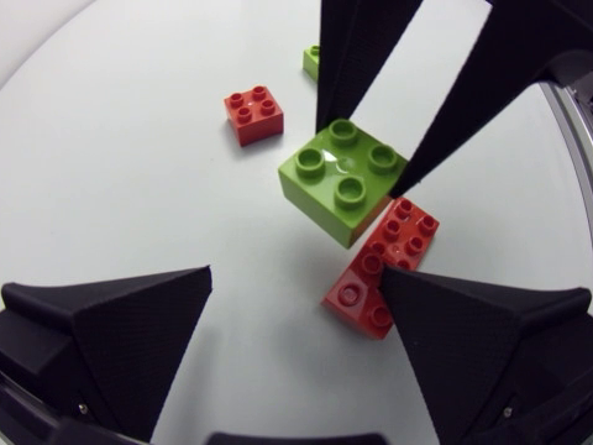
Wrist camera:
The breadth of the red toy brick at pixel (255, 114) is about 32 millimeters.
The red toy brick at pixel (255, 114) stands 23 millimeters high.
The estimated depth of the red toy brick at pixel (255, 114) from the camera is 169 millimeters.
